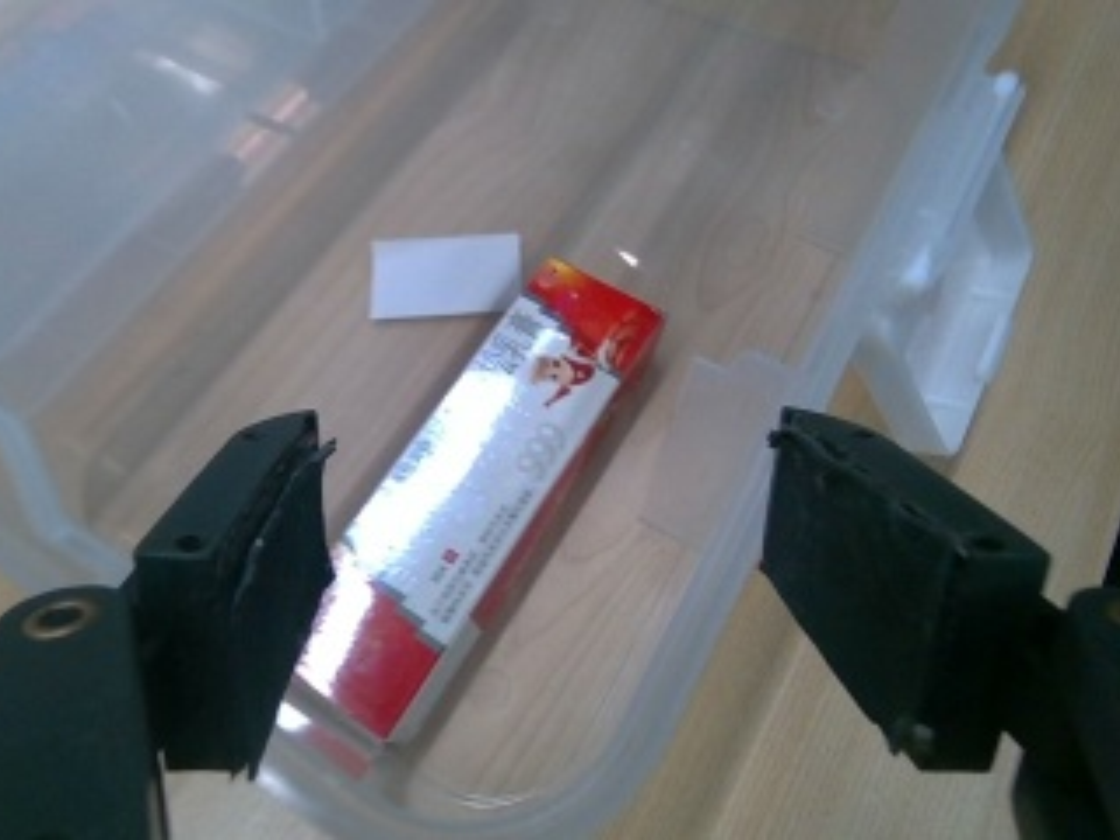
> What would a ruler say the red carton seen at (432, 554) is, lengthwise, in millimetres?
Measured along its longest side, the red carton seen at (432, 554) is about 139 mm.
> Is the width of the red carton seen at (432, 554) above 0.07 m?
Nope.
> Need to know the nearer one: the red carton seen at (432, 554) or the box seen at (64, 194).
Comparing how far the red carton seen at (432, 554) and the box seen at (64, 194) are from the camera, the nearer is the red carton.
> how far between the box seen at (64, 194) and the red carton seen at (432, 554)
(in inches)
The distance from the box seen at (64, 194) to the red carton seen at (432, 554) is 9 in.
